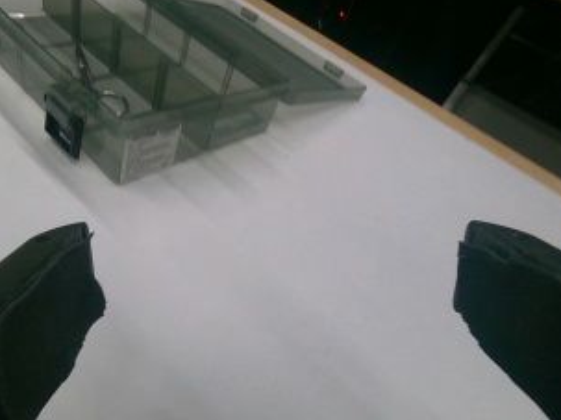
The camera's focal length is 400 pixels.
Query: how far away is the box at x=128, y=74 from the camera in this shot
I need it in millimeters. Digits only.
Result: 261
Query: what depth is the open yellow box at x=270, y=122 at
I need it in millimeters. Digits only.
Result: no open yellow box in this image
